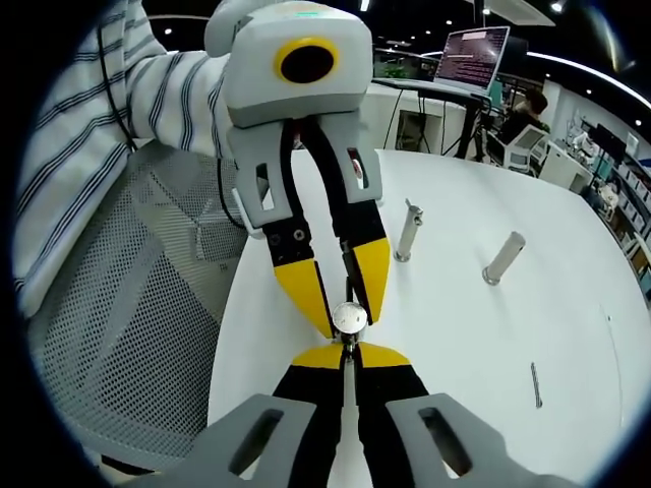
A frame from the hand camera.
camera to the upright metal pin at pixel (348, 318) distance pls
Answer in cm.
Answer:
11.1
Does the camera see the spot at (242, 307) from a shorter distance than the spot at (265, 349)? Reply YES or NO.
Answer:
NO
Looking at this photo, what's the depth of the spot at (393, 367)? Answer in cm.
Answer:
8.2
